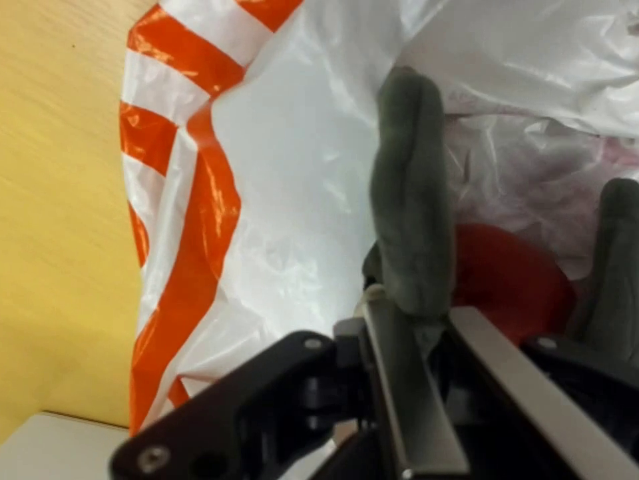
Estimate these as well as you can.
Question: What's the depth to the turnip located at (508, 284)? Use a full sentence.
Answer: Looking through the camera, the turnip located at (508, 284) is about 0.172 metres away.

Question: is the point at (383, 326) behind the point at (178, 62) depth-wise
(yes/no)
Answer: no

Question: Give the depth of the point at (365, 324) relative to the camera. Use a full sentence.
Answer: From the look of it, the point at (365, 324) is 0.131 metres from the camera.

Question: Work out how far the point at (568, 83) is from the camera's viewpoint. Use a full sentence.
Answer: The point at (568, 83) lies at roughly 0.180 metres from the camera.

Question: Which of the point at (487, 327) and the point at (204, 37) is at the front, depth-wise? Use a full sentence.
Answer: Of the point at (204, 37) and the point at (487, 327), the one nearer the lens is the point at (487, 327).

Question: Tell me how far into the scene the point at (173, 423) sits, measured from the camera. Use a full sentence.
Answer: The point at (173, 423) sits 0.087 metres from the camera.

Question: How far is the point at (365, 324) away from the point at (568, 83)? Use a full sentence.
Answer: The 3D distance between the point at (365, 324) and the point at (568, 83) comes to 0.121 metres.

